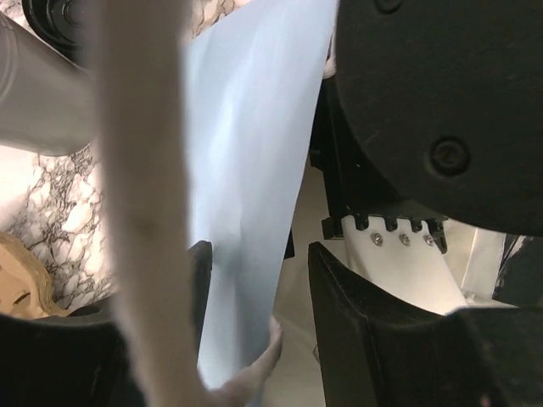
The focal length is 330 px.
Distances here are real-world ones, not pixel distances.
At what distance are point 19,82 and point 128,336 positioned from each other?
0.27 m

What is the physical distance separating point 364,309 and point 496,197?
0.04 metres

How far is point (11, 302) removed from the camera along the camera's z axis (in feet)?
1.15

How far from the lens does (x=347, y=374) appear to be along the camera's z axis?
7.3cm

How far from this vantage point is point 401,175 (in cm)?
6.3

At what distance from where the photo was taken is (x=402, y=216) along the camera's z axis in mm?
157

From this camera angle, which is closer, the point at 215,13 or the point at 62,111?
the point at 62,111

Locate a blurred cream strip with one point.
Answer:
[144, 211]

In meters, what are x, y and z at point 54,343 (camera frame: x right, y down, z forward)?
(-0.031, 0.019, 0.046)

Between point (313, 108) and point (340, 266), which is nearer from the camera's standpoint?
point (340, 266)

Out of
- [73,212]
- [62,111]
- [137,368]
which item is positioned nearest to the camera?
[137,368]

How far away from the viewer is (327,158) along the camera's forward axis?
0.493 feet

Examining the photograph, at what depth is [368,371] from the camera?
0.06m

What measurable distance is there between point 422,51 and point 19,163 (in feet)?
1.45

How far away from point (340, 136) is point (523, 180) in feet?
0.33

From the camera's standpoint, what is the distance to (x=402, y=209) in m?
0.15

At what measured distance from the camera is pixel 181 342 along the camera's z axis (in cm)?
9.8

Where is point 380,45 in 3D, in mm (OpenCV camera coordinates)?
(18, -27, 56)
